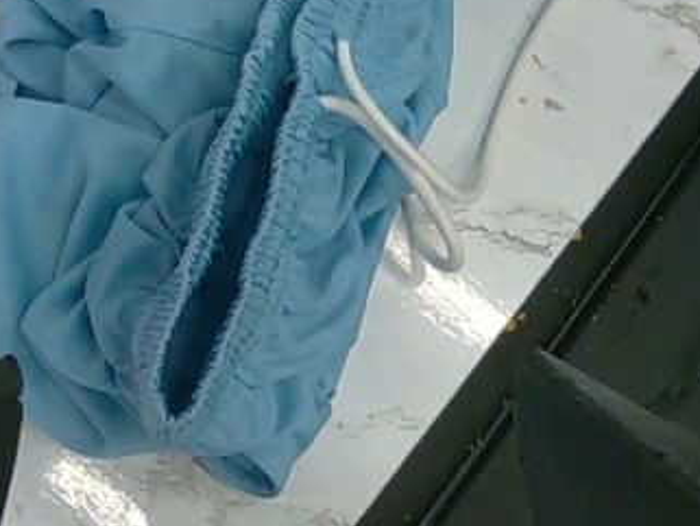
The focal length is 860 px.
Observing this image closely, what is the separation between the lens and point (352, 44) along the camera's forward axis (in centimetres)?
34.7

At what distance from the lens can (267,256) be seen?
0.32m

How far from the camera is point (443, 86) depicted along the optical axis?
402 mm

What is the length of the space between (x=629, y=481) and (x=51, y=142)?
0.965 feet

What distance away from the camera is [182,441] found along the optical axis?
0.987 feet

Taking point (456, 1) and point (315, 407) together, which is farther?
point (456, 1)

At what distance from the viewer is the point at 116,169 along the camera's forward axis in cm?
33.8

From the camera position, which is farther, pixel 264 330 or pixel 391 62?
pixel 391 62

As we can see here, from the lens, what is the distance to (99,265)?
12.82 inches

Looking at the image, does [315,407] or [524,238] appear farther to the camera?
[524,238]

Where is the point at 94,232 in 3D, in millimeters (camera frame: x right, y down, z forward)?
(-104, -12, 340)

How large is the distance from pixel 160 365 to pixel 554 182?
22.0cm

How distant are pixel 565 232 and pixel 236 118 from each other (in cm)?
18.5

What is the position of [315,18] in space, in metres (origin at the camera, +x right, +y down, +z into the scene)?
(-0.014, -0.094, 0.331)

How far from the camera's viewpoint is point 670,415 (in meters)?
0.41

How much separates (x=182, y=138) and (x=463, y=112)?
0.474 ft

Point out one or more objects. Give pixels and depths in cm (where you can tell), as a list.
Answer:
- cord (428, 173)
- shorts (197, 134): 34.4 cm

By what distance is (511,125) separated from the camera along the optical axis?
42.1 cm
